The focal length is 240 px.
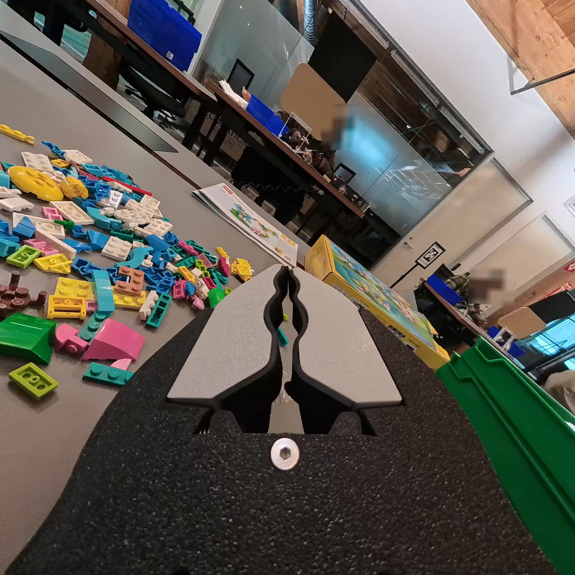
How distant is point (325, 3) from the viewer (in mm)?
2881

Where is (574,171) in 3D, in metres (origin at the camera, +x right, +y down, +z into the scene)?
(3.810, -1.546, 3.205)

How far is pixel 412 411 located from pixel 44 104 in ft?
1.518

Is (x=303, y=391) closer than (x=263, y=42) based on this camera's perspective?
Yes

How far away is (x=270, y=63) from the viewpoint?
3050 mm

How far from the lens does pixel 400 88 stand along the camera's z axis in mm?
3079

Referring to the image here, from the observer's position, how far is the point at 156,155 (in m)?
0.399

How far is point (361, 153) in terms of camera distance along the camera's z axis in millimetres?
3421

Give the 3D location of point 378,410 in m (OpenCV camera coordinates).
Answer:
(0.023, 0.031, 0.062)

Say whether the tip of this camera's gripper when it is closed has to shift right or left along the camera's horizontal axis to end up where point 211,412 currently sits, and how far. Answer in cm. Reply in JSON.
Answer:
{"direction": "left", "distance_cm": 2.0}

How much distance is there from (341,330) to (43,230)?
7.93 inches

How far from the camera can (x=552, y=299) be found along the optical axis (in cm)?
183.6

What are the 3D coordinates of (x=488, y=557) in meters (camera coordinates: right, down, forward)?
(0.032, 0.042, 0.038)

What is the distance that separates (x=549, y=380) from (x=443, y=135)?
3.221m

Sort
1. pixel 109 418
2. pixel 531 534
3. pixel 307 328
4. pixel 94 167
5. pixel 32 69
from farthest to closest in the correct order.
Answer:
1. pixel 32 69
2. pixel 94 167
3. pixel 531 534
4. pixel 307 328
5. pixel 109 418

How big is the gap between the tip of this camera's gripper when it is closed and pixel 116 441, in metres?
0.107

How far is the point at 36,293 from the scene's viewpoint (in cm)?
13.6

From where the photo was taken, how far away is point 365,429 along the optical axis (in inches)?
2.31

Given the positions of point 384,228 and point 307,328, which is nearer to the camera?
point 307,328

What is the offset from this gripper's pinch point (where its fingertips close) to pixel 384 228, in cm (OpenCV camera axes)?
(155.4, -92.8, 370.3)

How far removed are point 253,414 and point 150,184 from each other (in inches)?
13.22

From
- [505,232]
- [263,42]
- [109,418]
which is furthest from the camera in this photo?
[505,232]

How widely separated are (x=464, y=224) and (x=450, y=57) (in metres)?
2.086

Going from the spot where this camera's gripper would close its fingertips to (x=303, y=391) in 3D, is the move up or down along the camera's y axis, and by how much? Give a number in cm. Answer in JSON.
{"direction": "down", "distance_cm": 4.1}

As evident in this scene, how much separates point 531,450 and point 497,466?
0.075 ft

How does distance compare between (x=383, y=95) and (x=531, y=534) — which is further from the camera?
(x=383, y=95)

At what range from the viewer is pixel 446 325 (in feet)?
7.166
